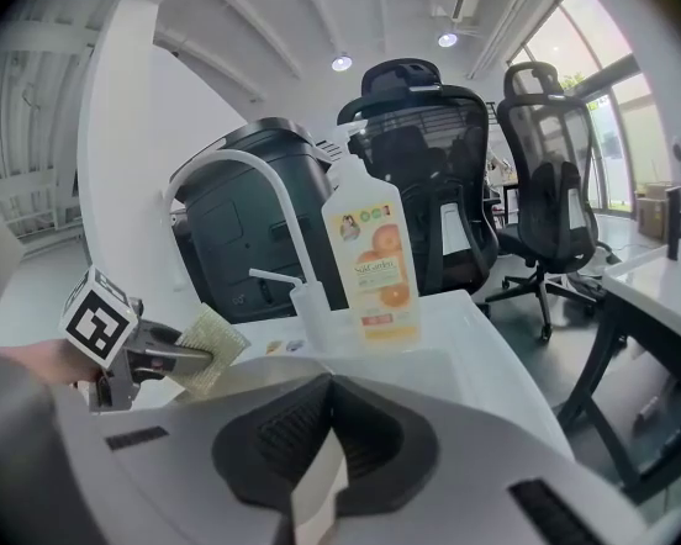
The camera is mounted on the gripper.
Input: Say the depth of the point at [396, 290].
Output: approximately 0.230 m
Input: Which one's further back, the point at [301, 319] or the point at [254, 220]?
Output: the point at [254, 220]
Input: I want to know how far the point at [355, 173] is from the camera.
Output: approximately 0.217 m
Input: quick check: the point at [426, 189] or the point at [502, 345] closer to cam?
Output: the point at [502, 345]
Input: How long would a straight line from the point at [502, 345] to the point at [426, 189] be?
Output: approximately 0.530 m
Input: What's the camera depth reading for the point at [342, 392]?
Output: approximately 0.087 m
